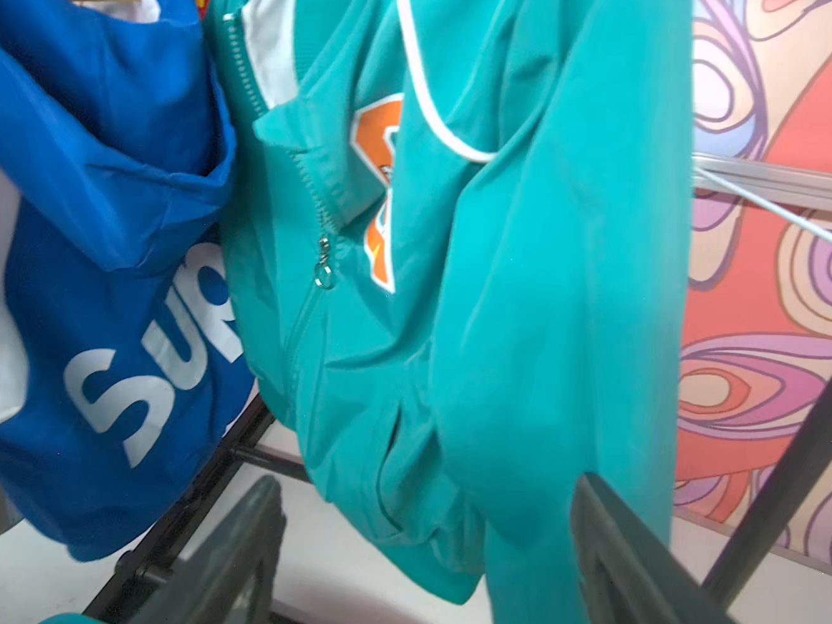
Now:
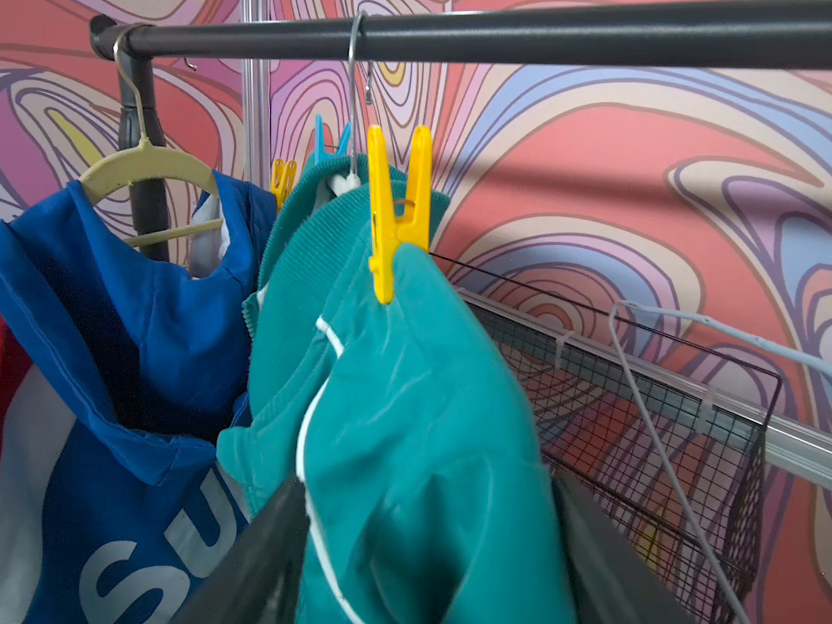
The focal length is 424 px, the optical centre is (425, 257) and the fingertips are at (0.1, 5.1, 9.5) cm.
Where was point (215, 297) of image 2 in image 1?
[170, 47]
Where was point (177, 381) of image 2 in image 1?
[147, 136]
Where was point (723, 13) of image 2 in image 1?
out of view
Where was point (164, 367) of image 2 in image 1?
[130, 118]
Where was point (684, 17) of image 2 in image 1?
out of view
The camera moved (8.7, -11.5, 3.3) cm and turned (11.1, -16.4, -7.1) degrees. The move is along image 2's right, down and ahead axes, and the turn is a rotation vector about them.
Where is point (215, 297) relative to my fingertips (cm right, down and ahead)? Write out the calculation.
Match in image 1: (170, 47)
Lens distortion: small, but non-square pixels can throw off triangulation
Depth by eye ~ 30.4 cm
Right of the camera ~ -15.1 cm
Down from the camera ~ 2.7 cm
From the fingertips = (right, down, depth) - fingertips = (-15.1, 2.7, 30.4) - (0.1, 5.1, 9.5) = (-15.2, -2.4, 20.9) cm
Between the fingers? no
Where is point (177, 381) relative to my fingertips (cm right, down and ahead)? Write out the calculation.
Match in image 1: (147, 136)
Lens distortion: small, but non-square pixels can throw off triangulation
Depth by eye ~ 29.5 cm
Right of the camera ~ -17.3 cm
Down from the camera ~ 8.0 cm
From the fingertips = (right, down, depth) - fingertips = (-17.3, 8.0, 29.5) - (0.1, 5.1, 9.5) = (-17.4, 2.9, 20.0) cm
Between the fingers? no
